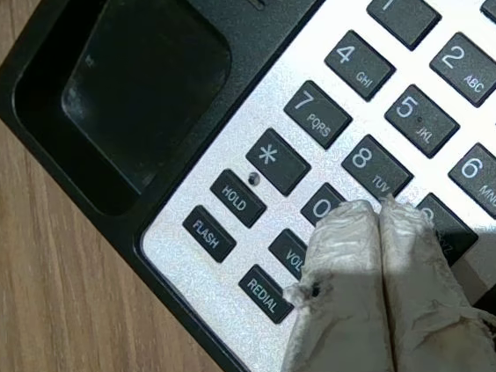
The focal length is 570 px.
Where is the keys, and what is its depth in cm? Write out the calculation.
Location: (422, 120)
Edge pixels: (397, 99), (444, 142)
Size in the image = √((444 − 397)² + (142 − 99)²) = 64 px
Real size ≈ 1.5 cm
Depth = focal length × real size / size in the image = 570 × 1.5 / 64 = 13.4 cm
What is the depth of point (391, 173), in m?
0.135
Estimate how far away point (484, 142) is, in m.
0.130
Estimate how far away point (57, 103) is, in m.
0.173
